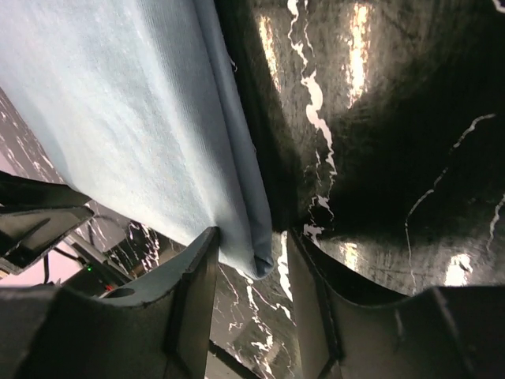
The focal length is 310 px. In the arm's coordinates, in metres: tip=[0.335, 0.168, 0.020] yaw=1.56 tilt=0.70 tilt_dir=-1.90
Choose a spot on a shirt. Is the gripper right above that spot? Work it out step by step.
Shirt: pixel (127, 103)
Where the gripper would land: (252, 233)
Gap right in the image: about -0.081 m
Gap up in the image: about 0.045 m
Image right, in the arm's axes = (cos(yaw), sin(yaw)) = (cos(1.56), sin(1.56)) = (0.011, 1.000)
Image up, in the arm's axes = (-sin(yaw), cos(yaw)) = (-1.000, 0.011)
Move = gap right * image right + gap up * image up = -0.081 * (0.011, 1.000) + 0.045 * (-1.000, 0.011) = (-0.046, -0.081) m
Target = tip + move = (0.335, 0.168) + (-0.046, -0.081) = (0.289, 0.087) m
Length of the move = sqrt((-0.046)^2 + (-0.081)^2) = 0.093 m
Lined up (within 0.02 m)? 0.093 >= 0.02, so no
